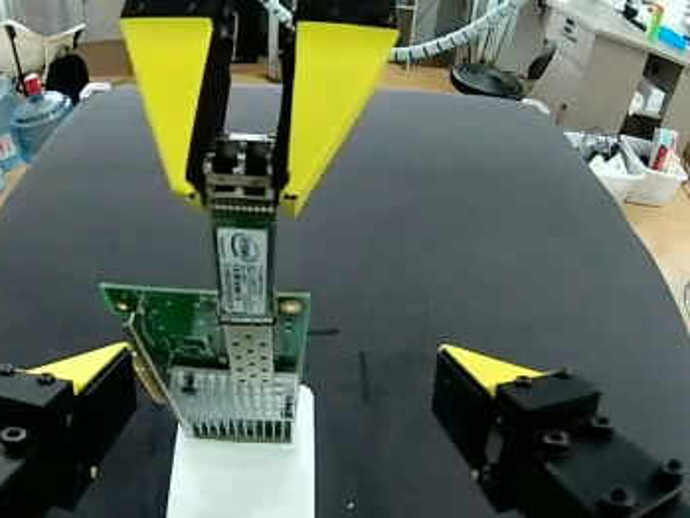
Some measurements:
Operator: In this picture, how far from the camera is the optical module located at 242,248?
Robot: 11.0 centimeters
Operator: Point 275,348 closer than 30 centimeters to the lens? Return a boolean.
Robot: true
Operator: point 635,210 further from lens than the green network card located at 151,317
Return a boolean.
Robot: true
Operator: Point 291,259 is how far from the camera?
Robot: 32.7 centimeters
